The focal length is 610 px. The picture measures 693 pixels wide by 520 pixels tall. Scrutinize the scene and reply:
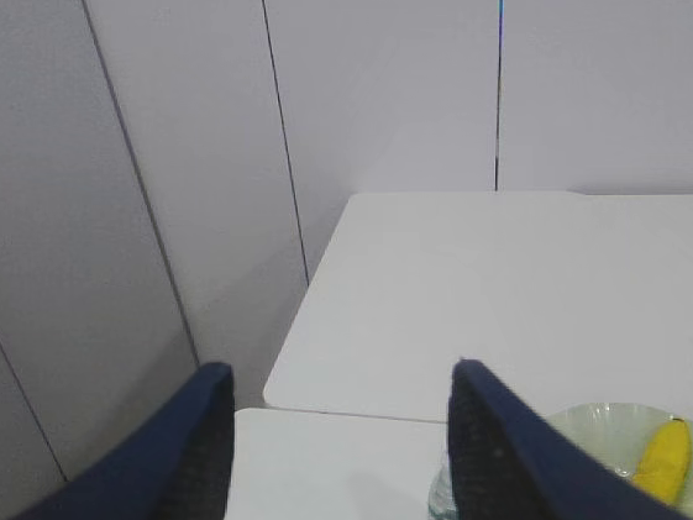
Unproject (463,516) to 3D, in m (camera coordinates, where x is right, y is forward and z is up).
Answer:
(0.021, 0.111, -0.046)

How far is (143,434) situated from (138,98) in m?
1.21

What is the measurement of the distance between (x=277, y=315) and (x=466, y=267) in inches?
24.04

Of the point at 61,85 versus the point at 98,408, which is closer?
the point at 61,85

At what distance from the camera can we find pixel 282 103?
3.736 ft

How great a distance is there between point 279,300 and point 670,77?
0.88 meters

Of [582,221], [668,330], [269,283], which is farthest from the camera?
[269,283]

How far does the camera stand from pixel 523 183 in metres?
1.14

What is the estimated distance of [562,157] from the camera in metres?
1.10

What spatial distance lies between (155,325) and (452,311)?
814 millimetres

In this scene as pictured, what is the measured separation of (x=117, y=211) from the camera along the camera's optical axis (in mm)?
1242

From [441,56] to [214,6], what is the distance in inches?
16.12

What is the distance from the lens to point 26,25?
989 millimetres

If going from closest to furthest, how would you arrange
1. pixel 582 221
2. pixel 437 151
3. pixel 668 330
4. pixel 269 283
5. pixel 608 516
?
pixel 608 516 → pixel 668 330 → pixel 582 221 → pixel 437 151 → pixel 269 283

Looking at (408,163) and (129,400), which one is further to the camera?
(129,400)

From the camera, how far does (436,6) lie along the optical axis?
1.00m

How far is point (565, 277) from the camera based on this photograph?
889 mm

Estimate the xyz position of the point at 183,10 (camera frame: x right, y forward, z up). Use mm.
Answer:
(-292, 1076, 447)

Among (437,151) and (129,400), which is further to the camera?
(129,400)

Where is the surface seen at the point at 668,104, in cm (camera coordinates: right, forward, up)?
(53.0, 101.7, 25.7)

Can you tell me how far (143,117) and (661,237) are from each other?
96.0cm

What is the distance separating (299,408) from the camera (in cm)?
71.5

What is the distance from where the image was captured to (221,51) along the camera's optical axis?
1.10m
